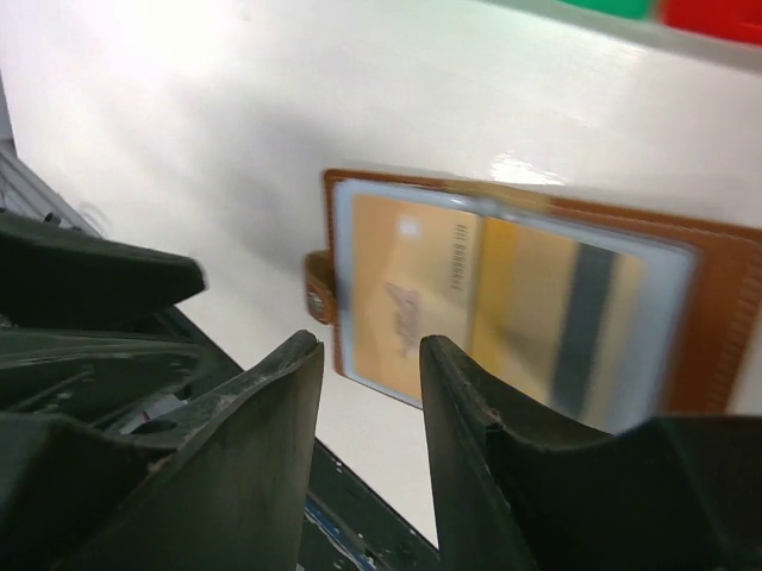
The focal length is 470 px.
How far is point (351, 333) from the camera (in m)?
0.216
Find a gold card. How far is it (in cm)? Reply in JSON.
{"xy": [417, 250], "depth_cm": 18.0}
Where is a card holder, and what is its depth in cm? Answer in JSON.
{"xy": [612, 312], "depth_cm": 14.4}
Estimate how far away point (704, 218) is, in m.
0.126
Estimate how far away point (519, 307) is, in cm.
16.1
